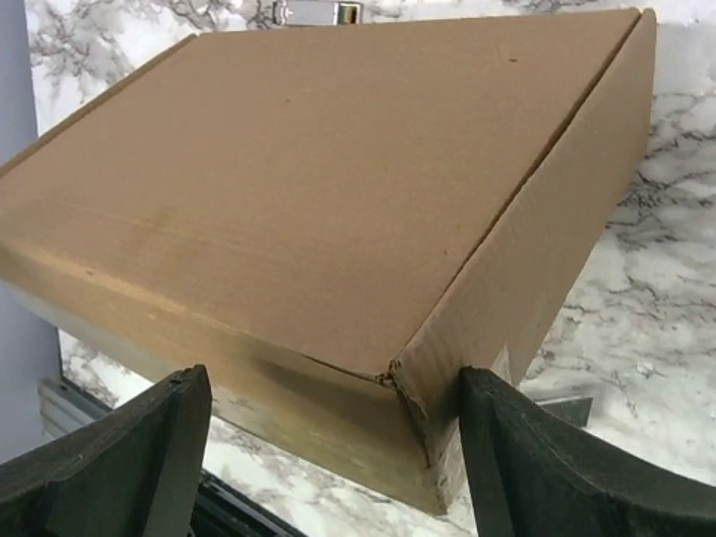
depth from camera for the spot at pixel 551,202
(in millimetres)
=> 172 mm
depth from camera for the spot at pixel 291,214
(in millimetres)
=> 176 mm
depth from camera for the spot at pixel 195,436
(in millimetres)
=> 138 mm
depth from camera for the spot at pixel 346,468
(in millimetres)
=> 174 mm
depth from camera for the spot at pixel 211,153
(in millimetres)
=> 224 mm
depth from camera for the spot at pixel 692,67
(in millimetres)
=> 237 mm
